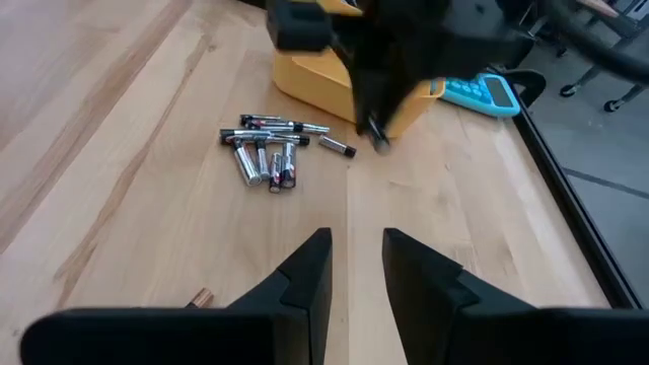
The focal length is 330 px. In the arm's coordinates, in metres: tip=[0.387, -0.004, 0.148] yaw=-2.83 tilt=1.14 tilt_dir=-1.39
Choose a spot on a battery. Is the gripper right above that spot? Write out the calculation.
Battery: at (289, 150)
Spot straight below the gripper: (277, 363)
Offset right in the image ~ -0.011 m, after correcting for the viewing angle (in raw pixels, the point is right of the landing spot)
Offset up in the image ~ 0.191 m
Image right, in the arm's axes = (cos(yaw), sin(yaw)) = (cos(-2.83), sin(-2.83)) = (-0.952, -0.307)
Image up, in the arm's axes = (-sin(yaw), cos(yaw)) = (0.307, -0.952)
Move = offset right * image right + offset up * image up = -0.011 * (-0.952, -0.307) + 0.191 * (0.307, -0.952) = (0.069, -0.178) m
New position = tip + move = (0.387, -0.004) + (0.069, -0.178) = (0.456, -0.182) m
Distance to move = sqrt(0.069**2 + (-0.178)**2) = 0.191 m
Lined up (within 0.02 m)? 0.191 >= 0.02, so no
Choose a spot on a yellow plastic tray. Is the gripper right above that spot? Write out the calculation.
Yellow plastic tray: at (309, 76)
Spot straight below the gripper: (277, 363)
Offset right in the image ~ -0.003 m
Offset up in the image ~ 0.275 m
Image right, in the arm's axes = (cos(yaw), sin(yaw)) = (cos(-2.83), sin(-2.83)) = (-0.952, -0.307)
Image up, in the arm's axes = (-sin(yaw), cos(yaw)) = (0.307, -0.952)
Move = offset right * image right + offset up * image up = -0.003 * (-0.952, -0.307) + 0.275 * (0.307, -0.952) = (0.087, -0.261) m
New position = tip + move = (0.387, -0.004) + (0.087, -0.261) = (0.474, -0.265) m
Distance to move = sqrt(0.087**2 + (-0.261)**2) = 0.275 m
Lined up (within 0.02 m)? 0.275 >= 0.02, so no
